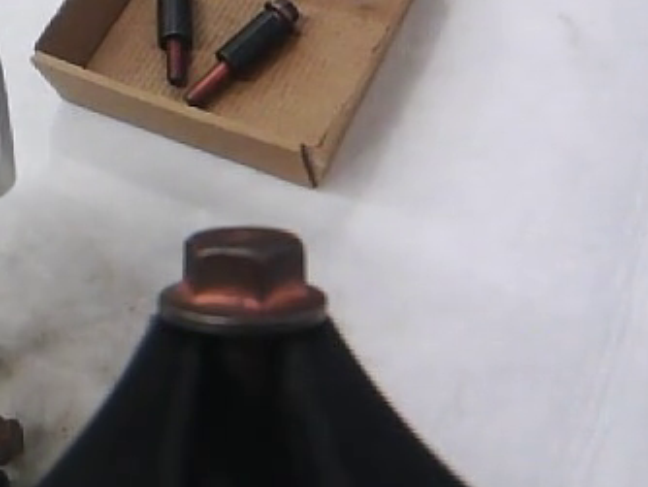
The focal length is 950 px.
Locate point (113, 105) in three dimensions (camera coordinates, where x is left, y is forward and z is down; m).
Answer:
(0.104, 0.460, -0.067)

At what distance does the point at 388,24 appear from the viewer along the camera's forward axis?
48.4 cm

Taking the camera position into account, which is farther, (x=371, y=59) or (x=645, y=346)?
(x=371, y=59)

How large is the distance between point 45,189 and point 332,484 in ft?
1.34

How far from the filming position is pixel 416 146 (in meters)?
0.45

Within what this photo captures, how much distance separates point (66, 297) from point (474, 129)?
0.675 feet

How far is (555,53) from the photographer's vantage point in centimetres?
46.5

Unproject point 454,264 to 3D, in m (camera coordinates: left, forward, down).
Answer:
(-0.056, 0.426, 0.009)

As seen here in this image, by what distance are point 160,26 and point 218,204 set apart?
4.16 inches

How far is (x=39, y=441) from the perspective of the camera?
0.41 metres

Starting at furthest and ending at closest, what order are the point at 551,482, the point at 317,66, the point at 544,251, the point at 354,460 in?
the point at 317,66 → the point at 544,251 → the point at 551,482 → the point at 354,460

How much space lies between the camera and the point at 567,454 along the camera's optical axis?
388mm

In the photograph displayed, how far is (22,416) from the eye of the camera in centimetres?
41.8

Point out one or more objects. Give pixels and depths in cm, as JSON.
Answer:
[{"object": "cardboard box", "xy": [173, 115], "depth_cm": 43.7}, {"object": "copper-coloured bolt", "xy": [241, 282], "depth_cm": 10.8}]

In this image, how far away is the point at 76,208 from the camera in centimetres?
45.9

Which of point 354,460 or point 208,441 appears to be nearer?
point 354,460

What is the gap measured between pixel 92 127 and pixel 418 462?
41.9 cm

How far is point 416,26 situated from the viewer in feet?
1.58
